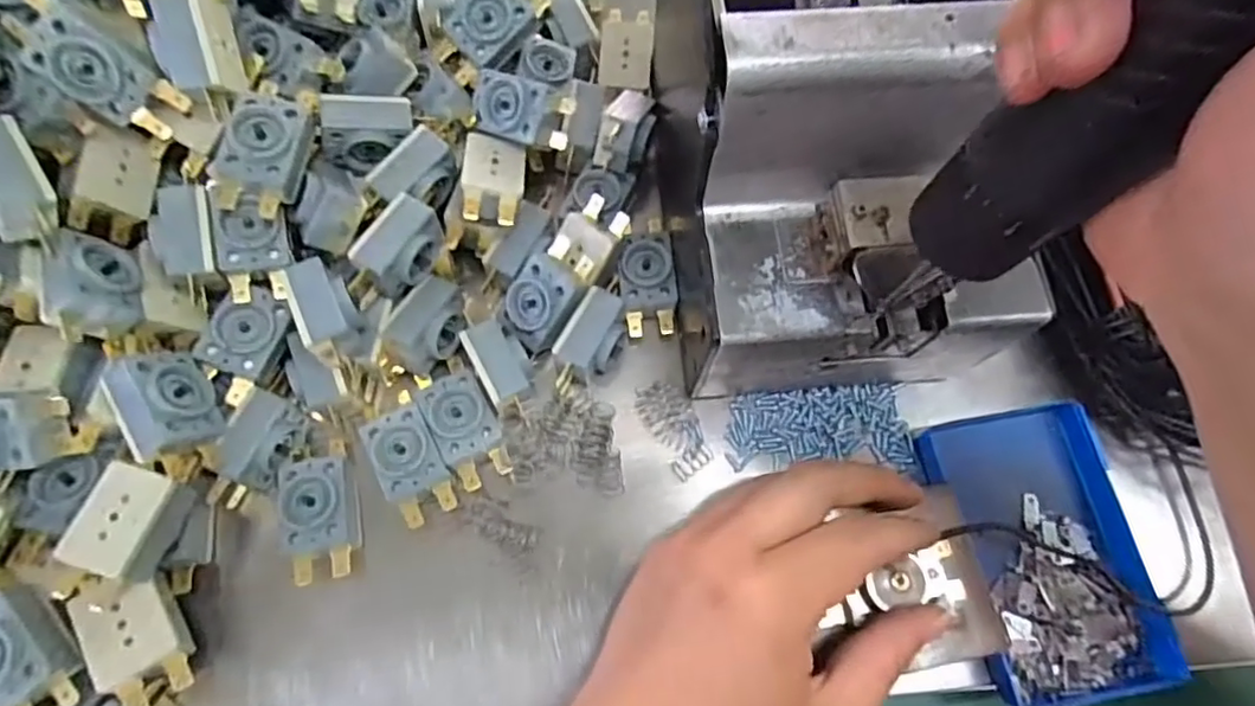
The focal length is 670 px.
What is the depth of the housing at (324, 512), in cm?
27.2
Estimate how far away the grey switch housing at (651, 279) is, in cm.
31.4
